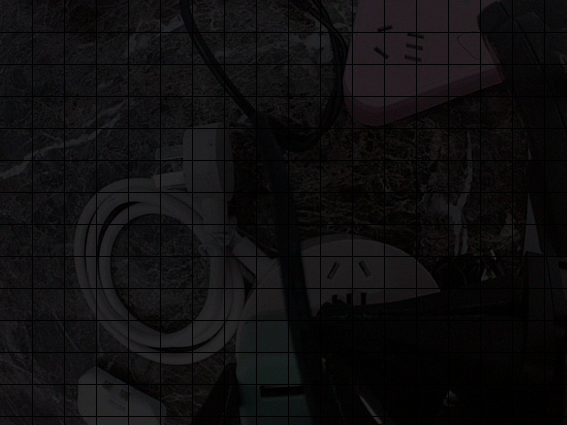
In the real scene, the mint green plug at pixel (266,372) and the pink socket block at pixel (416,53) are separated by 135 millimeters, point to point.
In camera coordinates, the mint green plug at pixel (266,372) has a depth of 76 millimeters.
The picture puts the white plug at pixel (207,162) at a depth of 119 millimeters.
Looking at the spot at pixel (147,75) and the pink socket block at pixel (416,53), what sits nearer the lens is the pink socket block at pixel (416,53).
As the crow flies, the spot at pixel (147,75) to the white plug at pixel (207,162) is 85 millimeters.
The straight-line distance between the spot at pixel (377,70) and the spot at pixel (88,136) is 167 millimeters.
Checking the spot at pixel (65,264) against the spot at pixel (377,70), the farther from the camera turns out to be the spot at pixel (65,264).
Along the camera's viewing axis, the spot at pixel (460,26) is 103 millimeters out.
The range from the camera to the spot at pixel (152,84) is 156 millimeters.
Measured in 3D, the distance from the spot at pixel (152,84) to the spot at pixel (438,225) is 178 millimeters.
